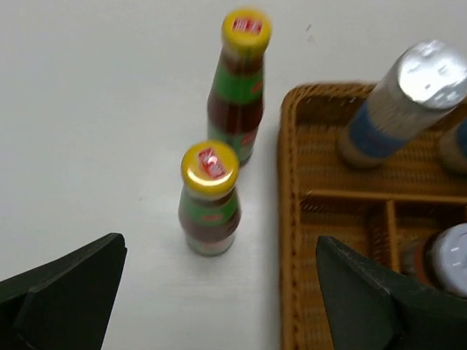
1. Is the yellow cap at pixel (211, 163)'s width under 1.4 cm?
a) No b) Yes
a
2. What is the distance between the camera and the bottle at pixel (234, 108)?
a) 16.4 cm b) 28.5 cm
b
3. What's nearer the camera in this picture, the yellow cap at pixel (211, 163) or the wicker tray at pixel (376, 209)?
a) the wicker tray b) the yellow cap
b
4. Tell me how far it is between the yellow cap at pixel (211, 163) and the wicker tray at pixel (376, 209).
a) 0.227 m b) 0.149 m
a
